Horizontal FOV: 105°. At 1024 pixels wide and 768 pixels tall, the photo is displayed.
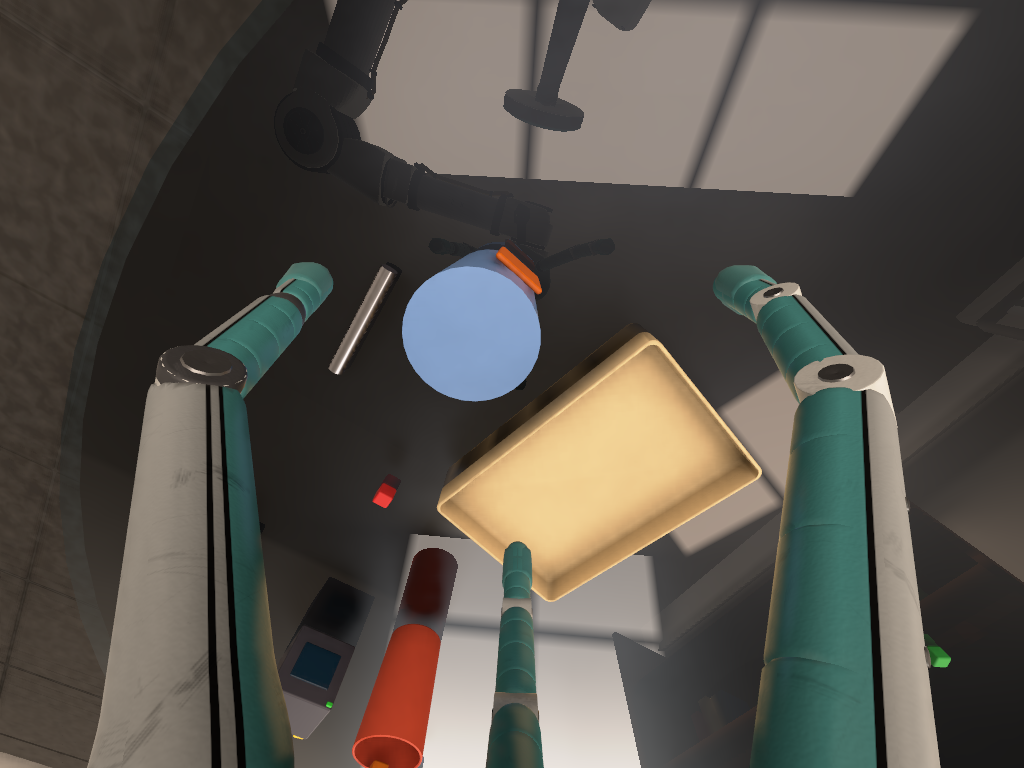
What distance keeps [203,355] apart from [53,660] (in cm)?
271.9

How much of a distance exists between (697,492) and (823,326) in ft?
0.908

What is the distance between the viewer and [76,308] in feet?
3.492

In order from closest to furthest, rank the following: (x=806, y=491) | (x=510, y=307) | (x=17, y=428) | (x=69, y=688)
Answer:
(x=806, y=491)
(x=510, y=307)
(x=17, y=428)
(x=69, y=688)

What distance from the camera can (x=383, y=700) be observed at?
1.140ft

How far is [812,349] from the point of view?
87mm

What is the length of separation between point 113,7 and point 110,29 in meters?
0.041

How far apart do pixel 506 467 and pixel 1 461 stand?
1.901m

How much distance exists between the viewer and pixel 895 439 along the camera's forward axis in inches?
2.55

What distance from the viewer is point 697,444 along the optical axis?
32.1cm

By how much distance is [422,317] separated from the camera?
0.177 meters

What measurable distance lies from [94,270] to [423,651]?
4.312 feet

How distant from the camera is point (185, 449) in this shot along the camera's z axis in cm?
6.1

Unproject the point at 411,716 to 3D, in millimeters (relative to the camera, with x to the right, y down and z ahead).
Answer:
(-87, 289, 341)

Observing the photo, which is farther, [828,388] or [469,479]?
[469,479]

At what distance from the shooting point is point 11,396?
3.850 feet

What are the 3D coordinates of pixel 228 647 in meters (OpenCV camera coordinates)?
(-0.032, 0.030, 0.044)

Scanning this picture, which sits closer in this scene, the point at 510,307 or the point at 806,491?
the point at 806,491

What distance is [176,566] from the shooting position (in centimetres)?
4.8

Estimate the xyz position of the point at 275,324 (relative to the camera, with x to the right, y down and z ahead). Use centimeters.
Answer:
(-6.4, -1.6, 10.6)

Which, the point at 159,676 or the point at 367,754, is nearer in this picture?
the point at 159,676

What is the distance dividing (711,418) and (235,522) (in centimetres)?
32.3

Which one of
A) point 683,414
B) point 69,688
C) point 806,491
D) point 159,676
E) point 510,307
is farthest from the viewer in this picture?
point 69,688
